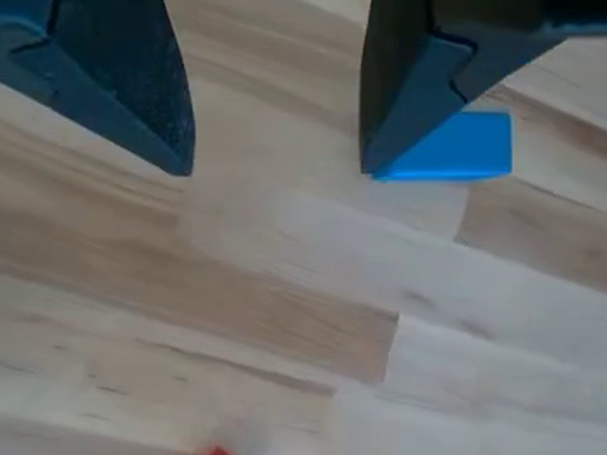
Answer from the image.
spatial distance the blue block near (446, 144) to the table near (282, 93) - 8.2 cm
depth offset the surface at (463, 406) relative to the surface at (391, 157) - 19.3 cm
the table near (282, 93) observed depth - 27.2 cm
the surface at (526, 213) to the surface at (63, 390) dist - 24.8 cm
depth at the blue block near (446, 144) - 25.6 cm
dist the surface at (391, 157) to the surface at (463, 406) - 23.2 cm
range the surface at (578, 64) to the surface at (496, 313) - 14.6 cm
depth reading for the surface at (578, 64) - 30.5 cm
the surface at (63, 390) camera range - 25.2 cm
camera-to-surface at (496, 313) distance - 29.4 cm
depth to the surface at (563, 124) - 30.3 cm
